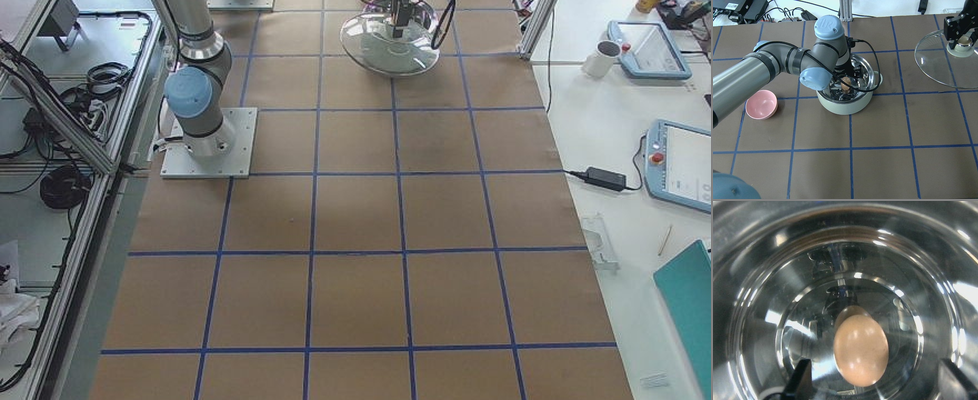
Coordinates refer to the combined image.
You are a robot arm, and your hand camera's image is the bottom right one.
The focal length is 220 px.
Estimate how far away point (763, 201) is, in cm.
11.6
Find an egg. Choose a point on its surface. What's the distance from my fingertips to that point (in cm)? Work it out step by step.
Where the fingertips would meet: pixel (873, 365), depth ≈ 16.0 cm
Egg: pixel (860, 349), depth ≈ 16.0 cm
Forward = object depth − fingertip depth = 16.0 − 16.0 = 0.0 cm
Right of the fingertips ≈ -1.0 cm
Down from the fingertips ≈ -1.2 cm
Total distance = √(forward² + right² + down²) = √(0.0² + (-1.0)² + (-1.2)²) = 1.6 cm
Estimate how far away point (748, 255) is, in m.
0.14
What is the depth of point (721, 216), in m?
0.11
